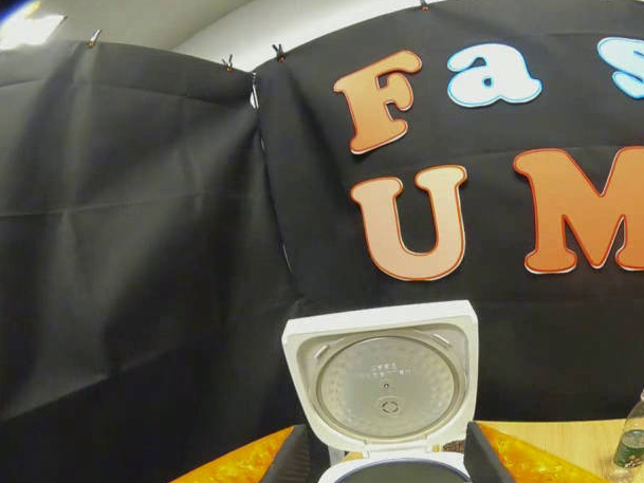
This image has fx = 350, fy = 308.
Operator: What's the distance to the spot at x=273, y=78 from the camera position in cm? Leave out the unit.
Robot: 116.8
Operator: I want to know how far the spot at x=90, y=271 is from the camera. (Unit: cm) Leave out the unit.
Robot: 58.4
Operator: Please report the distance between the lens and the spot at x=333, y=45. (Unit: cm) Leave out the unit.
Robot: 98.6
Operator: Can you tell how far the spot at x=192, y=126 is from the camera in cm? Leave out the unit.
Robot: 94.4
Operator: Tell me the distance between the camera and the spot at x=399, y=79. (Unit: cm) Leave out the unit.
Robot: 83.1
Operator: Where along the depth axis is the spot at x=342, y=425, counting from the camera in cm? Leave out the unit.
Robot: 41.5
